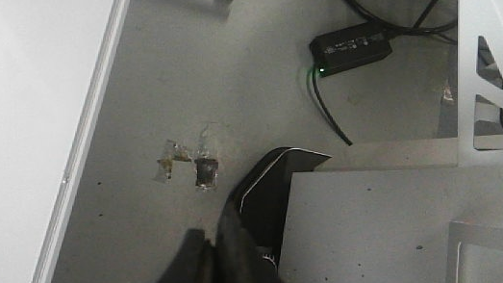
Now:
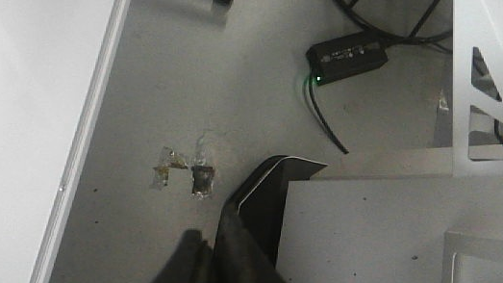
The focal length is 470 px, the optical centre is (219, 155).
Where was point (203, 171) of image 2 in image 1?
[206, 164]
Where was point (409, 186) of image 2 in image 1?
[413, 176]
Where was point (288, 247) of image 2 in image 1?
[292, 239]
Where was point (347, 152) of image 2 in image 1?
[351, 143]
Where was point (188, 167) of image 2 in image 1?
[192, 160]
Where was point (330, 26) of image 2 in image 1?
[333, 17]
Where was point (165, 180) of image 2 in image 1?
[169, 173]
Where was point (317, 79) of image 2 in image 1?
[321, 70]
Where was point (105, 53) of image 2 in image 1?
[107, 45]
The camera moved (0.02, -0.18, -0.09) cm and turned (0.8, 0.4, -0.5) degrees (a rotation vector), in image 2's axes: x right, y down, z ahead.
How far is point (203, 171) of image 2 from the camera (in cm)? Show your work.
In image 1: (206, 164)
Lens distortion: small
With the camera's turn undone = (206, 164) rotated by (-0.8, -0.4, 0.5) degrees = (203, 170)
Parallax in y = 170 − 171 = -1 px, too small to triangulate
Depth by eye ≈ 107.6 cm
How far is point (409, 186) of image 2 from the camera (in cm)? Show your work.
In image 1: (413, 176)
Lens distortion: small
With the camera's turn undone = (413, 176) rotated by (-0.8, -0.4, 0.5) degrees = (409, 184)
Parallax in y = 184 − 186 = -2 px, too small to triangulate
Depth by eye ≈ 61.5 cm
